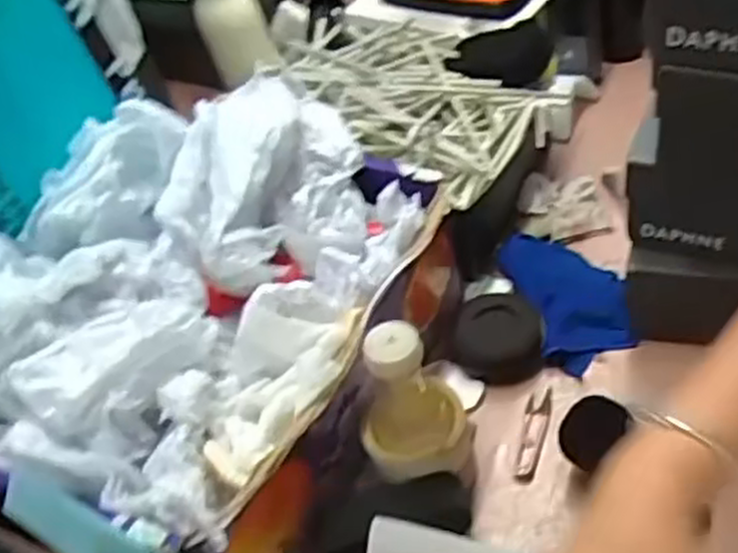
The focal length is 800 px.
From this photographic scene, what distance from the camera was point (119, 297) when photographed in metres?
0.675

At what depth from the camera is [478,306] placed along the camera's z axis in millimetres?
793

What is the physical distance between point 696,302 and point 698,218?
0.146 metres

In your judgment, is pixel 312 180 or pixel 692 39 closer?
pixel 692 39

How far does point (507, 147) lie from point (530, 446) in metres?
0.328

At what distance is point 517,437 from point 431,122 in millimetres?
347

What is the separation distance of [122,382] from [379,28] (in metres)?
0.575

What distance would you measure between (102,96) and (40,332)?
0.258m

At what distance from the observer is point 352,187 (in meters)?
0.745

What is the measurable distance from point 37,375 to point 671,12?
49.0 cm

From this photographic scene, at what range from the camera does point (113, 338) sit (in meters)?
0.633

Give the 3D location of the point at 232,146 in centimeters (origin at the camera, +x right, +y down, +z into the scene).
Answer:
(-9.8, -9.4, 70.0)

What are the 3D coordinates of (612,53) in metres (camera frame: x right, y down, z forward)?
(0.323, -0.283, 1.067)

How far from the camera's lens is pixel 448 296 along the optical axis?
803 millimetres

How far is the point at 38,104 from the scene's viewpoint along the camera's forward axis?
75.8cm

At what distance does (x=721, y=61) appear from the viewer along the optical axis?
1.807 feet

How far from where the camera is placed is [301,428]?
595 mm

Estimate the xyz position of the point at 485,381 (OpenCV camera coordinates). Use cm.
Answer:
(11.3, 10.1, 75.4)

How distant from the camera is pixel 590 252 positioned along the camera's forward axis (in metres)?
0.849
